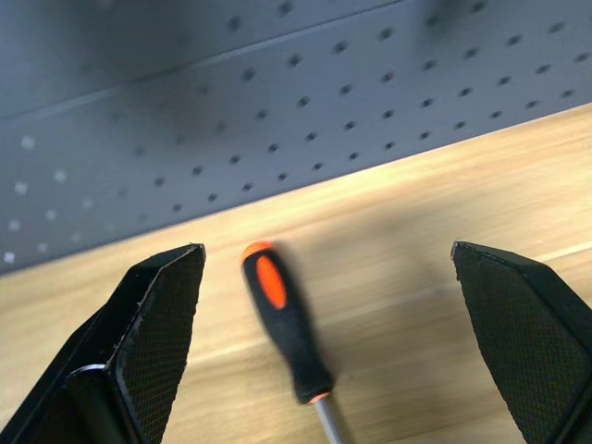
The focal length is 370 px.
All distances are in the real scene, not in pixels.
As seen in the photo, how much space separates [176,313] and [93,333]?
0.068ft

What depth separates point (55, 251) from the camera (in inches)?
10.26

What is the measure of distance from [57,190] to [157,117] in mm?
84

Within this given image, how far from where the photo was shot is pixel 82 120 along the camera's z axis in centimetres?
19.0

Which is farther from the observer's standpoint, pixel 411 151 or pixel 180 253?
pixel 411 151

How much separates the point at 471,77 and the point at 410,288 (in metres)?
0.131

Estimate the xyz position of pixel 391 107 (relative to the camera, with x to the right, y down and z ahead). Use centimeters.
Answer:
(5.9, -7.0, 21.9)

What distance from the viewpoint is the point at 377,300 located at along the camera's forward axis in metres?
0.189

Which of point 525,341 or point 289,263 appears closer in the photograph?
point 525,341

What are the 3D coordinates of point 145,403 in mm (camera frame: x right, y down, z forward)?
(-27, 33, 66)

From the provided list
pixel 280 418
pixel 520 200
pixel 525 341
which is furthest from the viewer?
pixel 520 200

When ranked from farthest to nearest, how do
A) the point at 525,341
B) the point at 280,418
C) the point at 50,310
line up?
1. the point at 50,310
2. the point at 280,418
3. the point at 525,341

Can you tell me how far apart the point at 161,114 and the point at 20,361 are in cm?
16.7

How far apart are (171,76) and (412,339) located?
175 mm

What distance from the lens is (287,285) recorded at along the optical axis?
182 millimetres

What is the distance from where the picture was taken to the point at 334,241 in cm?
21.8

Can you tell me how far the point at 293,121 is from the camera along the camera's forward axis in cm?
21.4

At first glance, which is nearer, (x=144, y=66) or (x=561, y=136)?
(x=144, y=66)

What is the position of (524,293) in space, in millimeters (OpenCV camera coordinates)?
(46, 14, 72)

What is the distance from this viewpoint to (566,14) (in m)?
0.192

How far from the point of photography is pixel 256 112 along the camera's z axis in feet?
0.674

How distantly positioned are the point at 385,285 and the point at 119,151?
0.550 feet

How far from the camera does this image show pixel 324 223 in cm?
22.8
